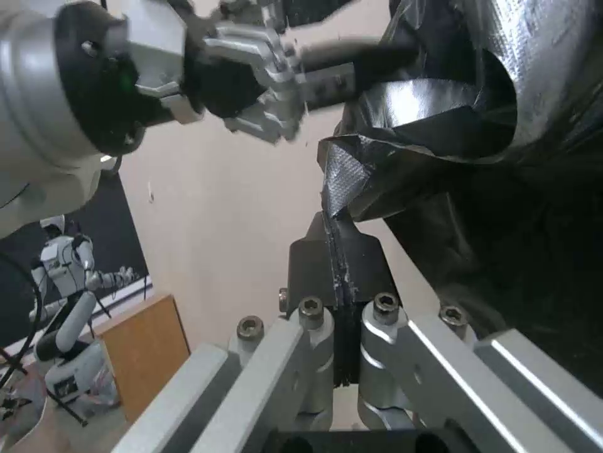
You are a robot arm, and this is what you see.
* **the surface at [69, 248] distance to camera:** 2.48 metres
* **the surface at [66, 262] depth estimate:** 2.46 metres
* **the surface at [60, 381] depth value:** 2.14 metres
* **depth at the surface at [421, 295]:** 0.44 metres
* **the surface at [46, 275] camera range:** 2.46 metres
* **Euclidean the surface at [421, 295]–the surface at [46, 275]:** 3.04 metres
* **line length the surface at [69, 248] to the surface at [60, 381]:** 0.79 metres
